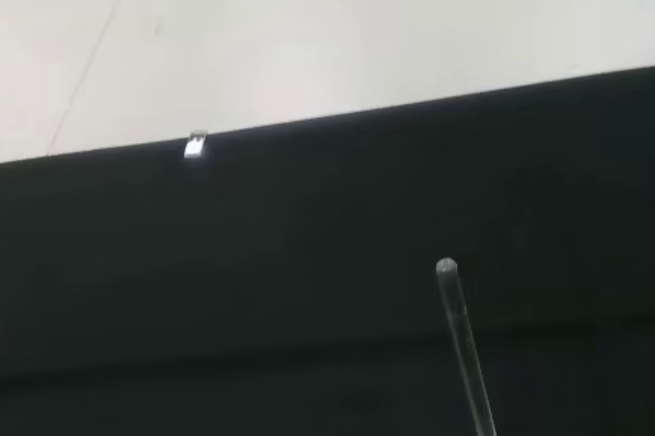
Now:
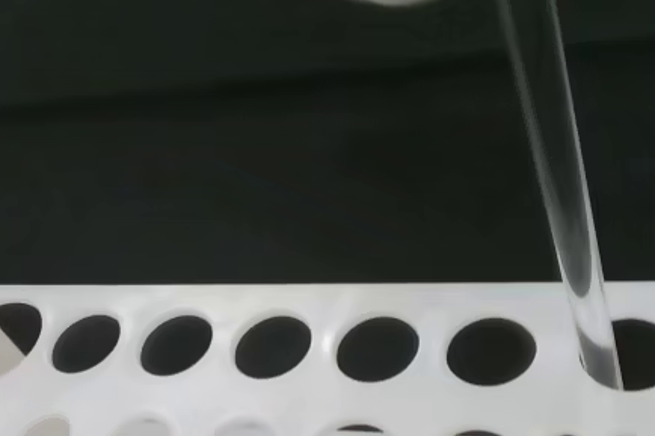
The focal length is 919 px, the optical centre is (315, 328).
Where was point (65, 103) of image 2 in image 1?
[138, 361]
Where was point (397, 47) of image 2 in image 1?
[361, 323]
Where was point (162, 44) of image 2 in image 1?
[200, 318]
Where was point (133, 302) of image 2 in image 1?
out of view
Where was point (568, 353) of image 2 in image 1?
out of view
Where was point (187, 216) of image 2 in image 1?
out of view
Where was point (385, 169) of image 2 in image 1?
[365, 405]
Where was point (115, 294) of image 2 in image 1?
out of view
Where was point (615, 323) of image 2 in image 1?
out of view
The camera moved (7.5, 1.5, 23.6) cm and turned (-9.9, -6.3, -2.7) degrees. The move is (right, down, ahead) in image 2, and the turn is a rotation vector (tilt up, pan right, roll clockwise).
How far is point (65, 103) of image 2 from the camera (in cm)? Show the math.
Same point in image 1: (138, 361)
Lens distortion: small
With the camera's turn undone = (138, 361) rotated by (9.9, 6.3, 2.7) degrees = (242, 196)
Shift in x = 242 - 65 = 177 px
Pixels from centre = 242 - 315 = -73 px
Depth = (focal length * move right - pixels from centre * move ahead) / shift = (919 * 7.5 - (-73) * 23.6) / 177 = (6892.5 - (-1722.8)) / 177 = 8615.3 / 177 = 48.7 cm
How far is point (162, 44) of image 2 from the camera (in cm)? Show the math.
Same point in image 1: (200, 318)
Lens distortion: small
With the camera's turn undone = (200, 318) rotated by (9.9, 6.3, 2.7) degrees = (305, 155)
Shift in x = 305 - 162 = 143 px
Pixels from centre = 305 - 315 = -10 px
Depth = (focal length * move right - pixels from centre * move ahead) / shift = (919 * 7.5 - (-10) * 23.6) / 143 = (6892.5 - (-236)) / 143 = 7128.5 / 143 = 49.8 cm
